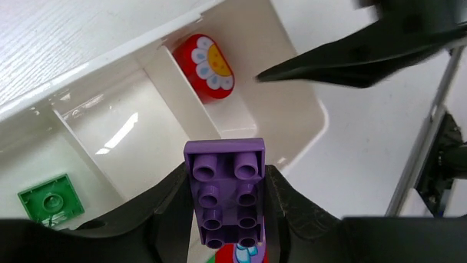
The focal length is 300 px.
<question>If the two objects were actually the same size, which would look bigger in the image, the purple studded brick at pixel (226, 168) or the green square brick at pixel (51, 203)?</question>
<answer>the purple studded brick</answer>
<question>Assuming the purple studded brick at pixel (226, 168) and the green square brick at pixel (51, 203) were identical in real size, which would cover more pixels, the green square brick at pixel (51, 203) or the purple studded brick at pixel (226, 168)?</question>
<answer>the purple studded brick</answer>
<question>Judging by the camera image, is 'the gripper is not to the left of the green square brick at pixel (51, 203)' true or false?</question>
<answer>true</answer>
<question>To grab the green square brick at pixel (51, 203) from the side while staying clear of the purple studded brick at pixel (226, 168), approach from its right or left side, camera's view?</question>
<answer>left</answer>
